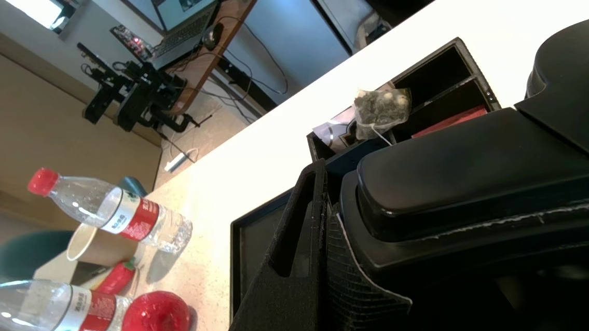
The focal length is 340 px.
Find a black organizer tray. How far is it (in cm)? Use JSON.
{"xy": [467, 63], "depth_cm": 26.7}
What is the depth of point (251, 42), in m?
1.627
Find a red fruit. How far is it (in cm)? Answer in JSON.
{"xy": [156, 325], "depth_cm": 40.3}
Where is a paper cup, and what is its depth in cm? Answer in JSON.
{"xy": [99, 246], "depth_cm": 54.0}
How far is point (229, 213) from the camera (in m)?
0.513
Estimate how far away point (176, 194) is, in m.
0.633
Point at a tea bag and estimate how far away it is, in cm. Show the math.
Position in the image: (381, 106)
Edges: (354, 115), (410, 110)
Size in pixels = √((410 − 354)² + (115 − 110)²) = 56 px
Actual size ≈ 4.6 cm
Depth = focal length × actual size ÷ size in pixels = 340 × 4.6 ÷ 56 = 27.9 cm
